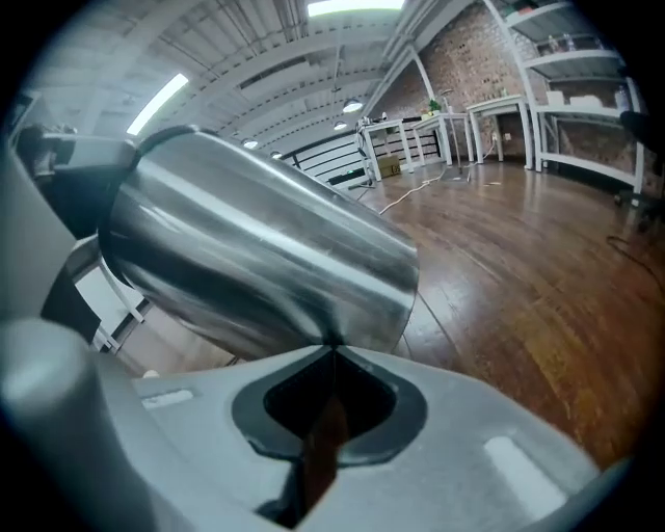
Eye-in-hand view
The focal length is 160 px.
How far from the camera would you say the surface at <365, 129> is (metres)? Answer: 1.556 m
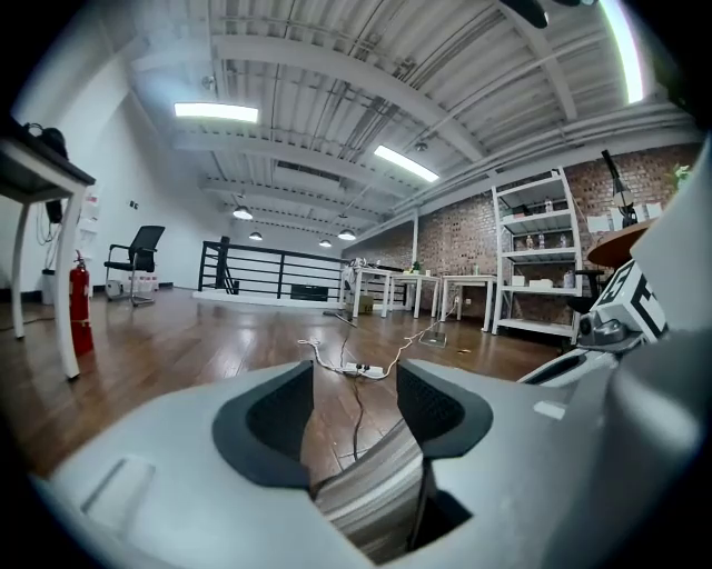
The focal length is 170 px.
How far from the camera would you say the surface at <395, 378> is (metres)? Answer: 0.776 m
